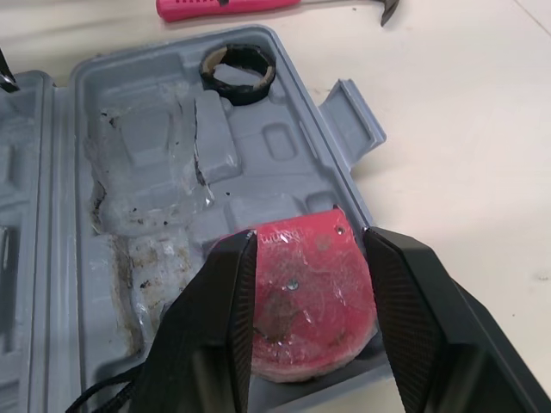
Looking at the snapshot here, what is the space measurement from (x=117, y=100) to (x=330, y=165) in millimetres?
133

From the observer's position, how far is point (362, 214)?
154 millimetres

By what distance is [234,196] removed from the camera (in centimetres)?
16.3

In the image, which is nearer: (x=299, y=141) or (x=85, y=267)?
(x=85, y=267)

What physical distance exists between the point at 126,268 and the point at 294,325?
7.5cm

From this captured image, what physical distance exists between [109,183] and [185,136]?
4.6 cm

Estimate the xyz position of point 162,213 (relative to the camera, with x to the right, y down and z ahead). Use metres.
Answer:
(-0.054, 0.003, 0.161)

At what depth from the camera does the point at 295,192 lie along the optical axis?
0.540 feet

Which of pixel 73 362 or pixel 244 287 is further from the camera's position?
pixel 73 362

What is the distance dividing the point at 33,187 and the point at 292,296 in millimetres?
131

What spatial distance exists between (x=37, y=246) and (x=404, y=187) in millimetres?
177

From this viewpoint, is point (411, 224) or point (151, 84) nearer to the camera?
point (411, 224)

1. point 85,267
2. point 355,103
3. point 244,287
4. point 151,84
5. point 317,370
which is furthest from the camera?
point 151,84

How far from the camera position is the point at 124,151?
182 mm

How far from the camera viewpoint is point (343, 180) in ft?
0.541

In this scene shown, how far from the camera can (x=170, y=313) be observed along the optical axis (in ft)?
0.210

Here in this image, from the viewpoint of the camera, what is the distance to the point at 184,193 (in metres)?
0.167

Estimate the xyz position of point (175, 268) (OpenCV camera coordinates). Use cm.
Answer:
(-4.4, 2.6, 14.7)

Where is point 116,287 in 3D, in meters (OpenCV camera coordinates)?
(-0.064, 0.032, 0.135)

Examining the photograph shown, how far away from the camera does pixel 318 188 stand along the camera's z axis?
0.543 ft

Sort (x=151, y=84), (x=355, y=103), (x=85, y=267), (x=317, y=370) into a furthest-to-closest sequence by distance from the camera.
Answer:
1. (x=151, y=84)
2. (x=355, y=103)
3. (x=85, y=267)
4. (x=317, y=370)

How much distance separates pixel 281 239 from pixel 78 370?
8.7cm

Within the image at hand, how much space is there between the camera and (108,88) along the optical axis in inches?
8.10
